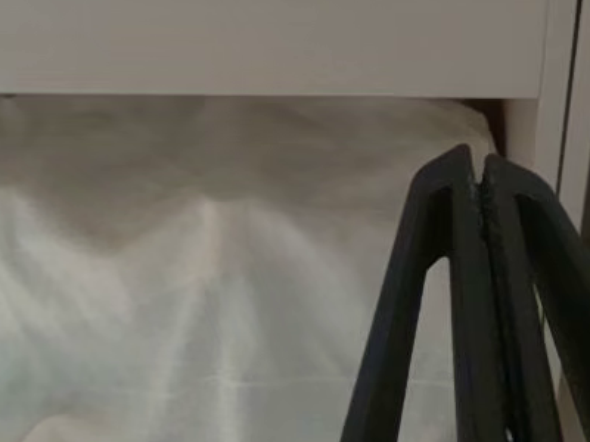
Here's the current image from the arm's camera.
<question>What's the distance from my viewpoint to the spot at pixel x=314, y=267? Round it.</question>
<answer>around 77 centimetres</answer>
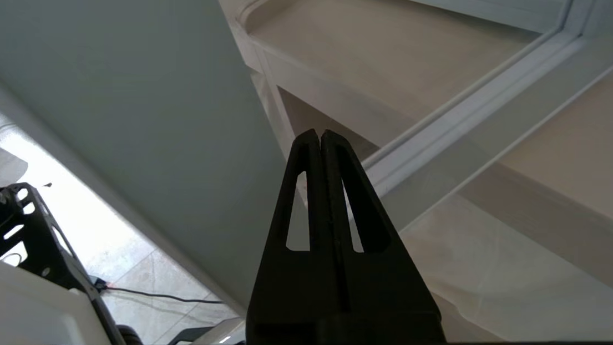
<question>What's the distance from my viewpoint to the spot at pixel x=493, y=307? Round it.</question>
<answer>around 63 centimetres</answer>
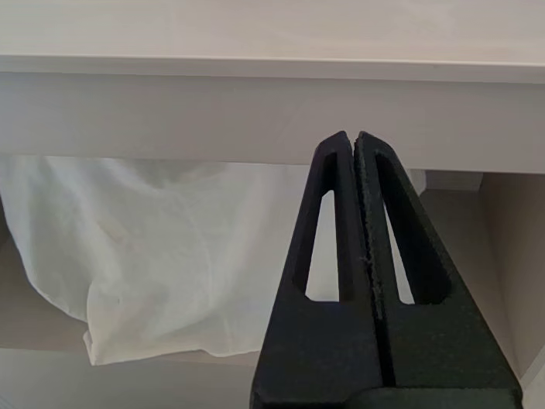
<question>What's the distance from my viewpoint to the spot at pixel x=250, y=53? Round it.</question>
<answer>around 32 centimetres</answer>
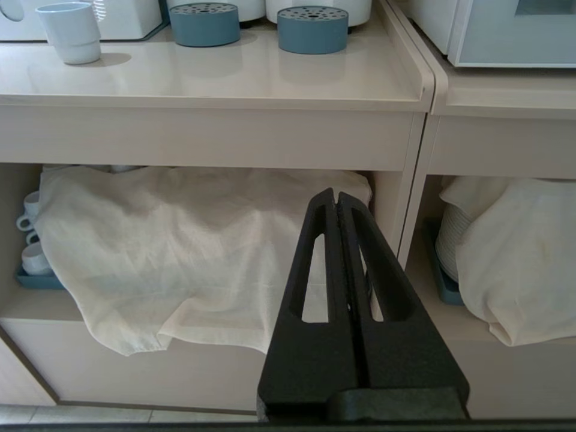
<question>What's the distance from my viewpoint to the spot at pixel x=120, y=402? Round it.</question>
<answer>around 106 centimetres</answer>
